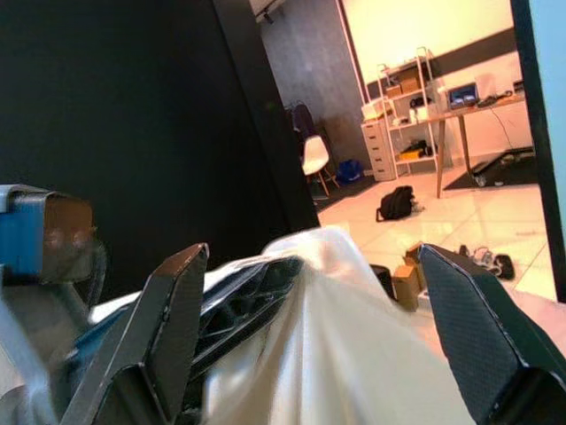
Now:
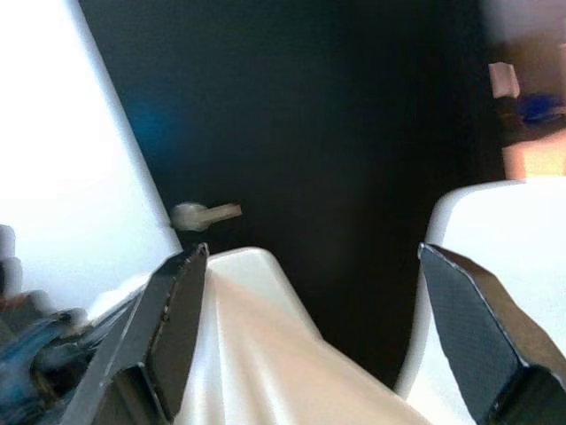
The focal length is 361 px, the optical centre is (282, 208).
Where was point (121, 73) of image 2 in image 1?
out of view
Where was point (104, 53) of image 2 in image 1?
out of view
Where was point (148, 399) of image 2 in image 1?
on the gripper
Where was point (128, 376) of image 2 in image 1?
on the gripper
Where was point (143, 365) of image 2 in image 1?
on the gripper
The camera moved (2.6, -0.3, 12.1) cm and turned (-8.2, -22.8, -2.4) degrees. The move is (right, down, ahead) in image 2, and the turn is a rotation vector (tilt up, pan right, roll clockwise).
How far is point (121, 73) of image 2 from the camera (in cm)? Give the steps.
In image 1: out of view, so can't triangulate
Depth by eye ≈ 84.0 cm
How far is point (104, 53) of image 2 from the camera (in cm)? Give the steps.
In image 1: out of view, so can't triangulate
Depth by eye ≈ 83.6 cm
